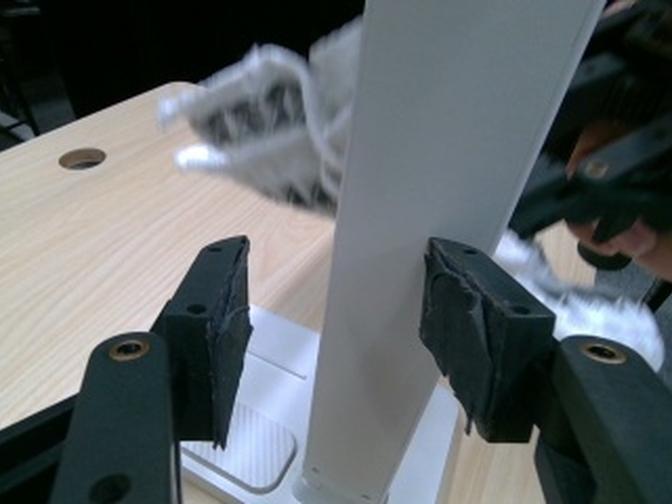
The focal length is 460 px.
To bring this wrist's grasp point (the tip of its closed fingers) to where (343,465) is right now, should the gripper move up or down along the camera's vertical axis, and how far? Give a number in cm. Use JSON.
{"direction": "down", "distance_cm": 8.2}

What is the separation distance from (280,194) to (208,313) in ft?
0.26

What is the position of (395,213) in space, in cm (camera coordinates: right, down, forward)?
(1.3, -0.9, 10.4)

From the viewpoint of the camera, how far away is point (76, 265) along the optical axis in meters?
0.35

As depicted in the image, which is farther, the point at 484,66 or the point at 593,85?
the point at 593,85

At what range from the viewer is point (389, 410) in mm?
159

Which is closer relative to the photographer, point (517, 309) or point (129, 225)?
point (517, 309)

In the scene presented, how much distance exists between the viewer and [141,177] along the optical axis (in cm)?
46.6

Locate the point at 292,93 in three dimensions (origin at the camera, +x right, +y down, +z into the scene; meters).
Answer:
(-0.012, -0.045, 0.128)

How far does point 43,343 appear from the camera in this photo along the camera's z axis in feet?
0.97

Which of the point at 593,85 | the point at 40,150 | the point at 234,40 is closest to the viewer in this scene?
the point at 593,85

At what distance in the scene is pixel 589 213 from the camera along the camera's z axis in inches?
5.44

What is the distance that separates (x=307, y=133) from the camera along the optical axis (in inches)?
5.08

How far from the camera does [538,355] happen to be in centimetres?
7.4

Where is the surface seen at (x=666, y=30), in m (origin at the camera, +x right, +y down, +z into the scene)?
(0.113, -0.076, 0.164)

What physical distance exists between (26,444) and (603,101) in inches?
7.66

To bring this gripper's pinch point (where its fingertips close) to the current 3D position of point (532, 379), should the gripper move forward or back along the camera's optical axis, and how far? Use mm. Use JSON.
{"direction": "back", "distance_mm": 38}

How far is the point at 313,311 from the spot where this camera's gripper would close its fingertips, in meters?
0.24

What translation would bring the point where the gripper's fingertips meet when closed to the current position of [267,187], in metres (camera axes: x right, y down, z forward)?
(-0.023, -0.028, 0.032)

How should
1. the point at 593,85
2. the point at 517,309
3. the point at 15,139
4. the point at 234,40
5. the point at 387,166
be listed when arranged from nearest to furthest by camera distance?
1. the point at 517,309
2. the point at 387,166
3. the point at 593,85
4. the point at 234,40
5. the point at 15,139

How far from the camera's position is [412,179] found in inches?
3.71

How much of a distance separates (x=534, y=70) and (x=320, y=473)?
0.18m

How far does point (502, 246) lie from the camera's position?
0.14 meters

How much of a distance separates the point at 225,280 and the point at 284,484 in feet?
0.63

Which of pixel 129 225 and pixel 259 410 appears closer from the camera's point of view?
pixel 259 410

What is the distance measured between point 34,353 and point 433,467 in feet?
0.87

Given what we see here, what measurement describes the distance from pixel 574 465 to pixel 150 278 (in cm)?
34.0
